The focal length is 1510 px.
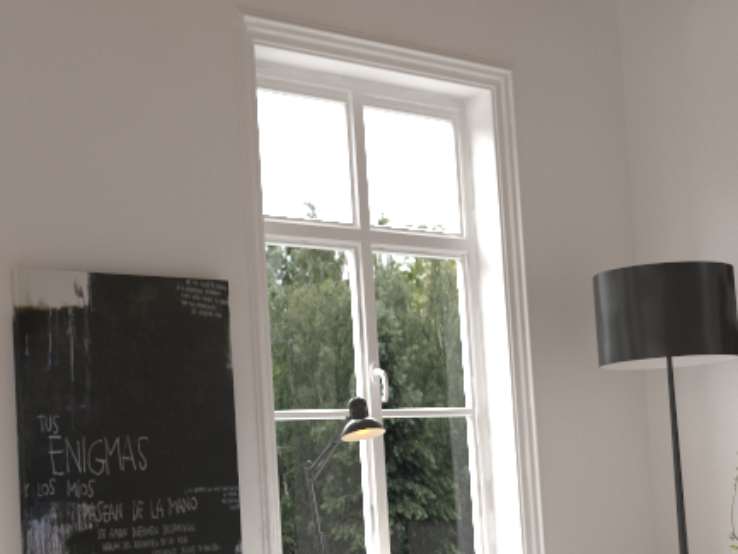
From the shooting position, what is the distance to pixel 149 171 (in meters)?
4.66

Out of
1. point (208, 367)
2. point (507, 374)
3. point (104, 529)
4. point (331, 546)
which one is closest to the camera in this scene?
point (104, 529)

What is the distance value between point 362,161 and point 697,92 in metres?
1.39

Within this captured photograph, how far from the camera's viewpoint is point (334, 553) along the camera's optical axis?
5125 mm

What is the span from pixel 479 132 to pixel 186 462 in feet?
6.15

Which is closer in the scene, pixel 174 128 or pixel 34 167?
pixel 34 167

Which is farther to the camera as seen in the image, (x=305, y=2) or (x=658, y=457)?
(x=658, y=457)

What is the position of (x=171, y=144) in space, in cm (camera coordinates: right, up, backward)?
(-59, 40, -472)

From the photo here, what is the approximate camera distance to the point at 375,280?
5.42m

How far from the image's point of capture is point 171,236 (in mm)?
4673

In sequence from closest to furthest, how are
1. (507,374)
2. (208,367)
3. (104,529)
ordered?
(104,529)
(208,367)
(507,374)

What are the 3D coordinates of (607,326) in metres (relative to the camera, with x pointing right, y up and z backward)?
(0.82, -0.17, -5.15)

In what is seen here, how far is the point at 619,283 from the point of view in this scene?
5101mm

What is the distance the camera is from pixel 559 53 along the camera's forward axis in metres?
5.91

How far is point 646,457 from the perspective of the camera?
5.89m

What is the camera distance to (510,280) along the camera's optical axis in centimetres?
558

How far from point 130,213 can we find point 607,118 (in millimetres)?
2237

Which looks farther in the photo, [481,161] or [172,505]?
[481,161]

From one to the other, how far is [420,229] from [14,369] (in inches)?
70.0

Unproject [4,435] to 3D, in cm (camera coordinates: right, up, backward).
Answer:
(-98, -43, -424)

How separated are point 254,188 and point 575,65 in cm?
167

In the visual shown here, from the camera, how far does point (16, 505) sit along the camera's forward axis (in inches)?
166

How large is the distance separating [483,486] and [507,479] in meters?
0.10
